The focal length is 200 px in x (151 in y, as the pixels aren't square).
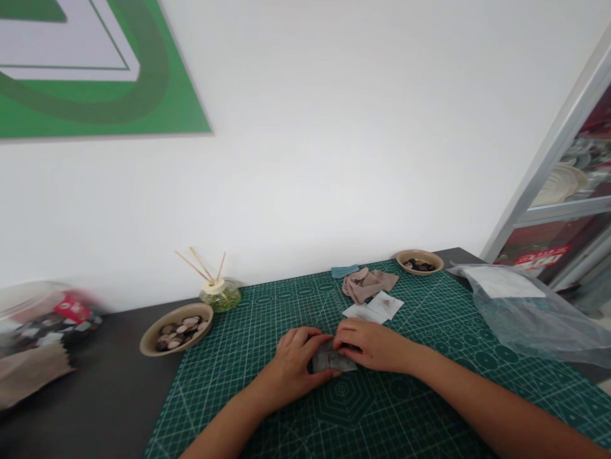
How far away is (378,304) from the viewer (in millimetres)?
405

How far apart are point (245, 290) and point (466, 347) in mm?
478

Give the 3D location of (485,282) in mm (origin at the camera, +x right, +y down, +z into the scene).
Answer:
(387, 153, 370)

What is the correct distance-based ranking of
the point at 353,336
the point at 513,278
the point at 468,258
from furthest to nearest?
the point at 468,258, the point at 513,278, the point at 353,336

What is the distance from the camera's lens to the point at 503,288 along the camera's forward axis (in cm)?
34.6

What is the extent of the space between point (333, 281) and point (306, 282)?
68 millimetres

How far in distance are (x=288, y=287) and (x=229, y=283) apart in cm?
13.3

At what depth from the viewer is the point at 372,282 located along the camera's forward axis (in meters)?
0.445

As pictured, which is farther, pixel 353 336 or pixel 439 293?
pixel 439 293

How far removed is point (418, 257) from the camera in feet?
1.639

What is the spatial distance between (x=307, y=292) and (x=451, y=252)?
0.449 metres

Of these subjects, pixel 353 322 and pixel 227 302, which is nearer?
pixel 353 322

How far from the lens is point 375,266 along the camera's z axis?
1.724 feet

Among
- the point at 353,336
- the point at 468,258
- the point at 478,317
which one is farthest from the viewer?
the point at 468,258

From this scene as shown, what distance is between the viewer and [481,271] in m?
0.411

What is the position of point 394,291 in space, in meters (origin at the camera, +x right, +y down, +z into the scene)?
(0.209, 0.193, 0.435)

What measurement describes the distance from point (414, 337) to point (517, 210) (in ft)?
1.822

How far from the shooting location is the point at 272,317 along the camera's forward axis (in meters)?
0.428

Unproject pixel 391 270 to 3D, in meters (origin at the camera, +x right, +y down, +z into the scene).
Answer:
(0.233, 0.148, 0.502)

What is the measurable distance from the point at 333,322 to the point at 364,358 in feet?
0.379

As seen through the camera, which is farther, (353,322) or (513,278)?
(513,278)

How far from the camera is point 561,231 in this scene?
89.2 cm

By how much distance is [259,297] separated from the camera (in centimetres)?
48.7
